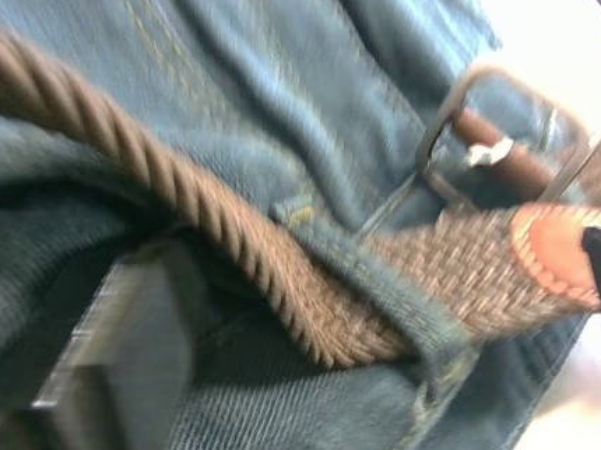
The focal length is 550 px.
how far away is the point at <415, 206> from the camera in this shot
Roughly is fine. about 17 cm
Looking at this photo, is the square silver buckle located at <501, 153> farther from the camera than the dark-brown braided belt located at <179, 208>? yes
Going by depth from the camera, is the point at <517, 270> the nearer one relative to the point at <109, 144>? no
I'm checking: the point at <178, 116> further than 24 cm from the camera? no
Kindly provide the distance between the dark-brown braided belt located at <179, 208> and the square silver buckle located at <501, 153>. Roughly is fine. about 13 cm
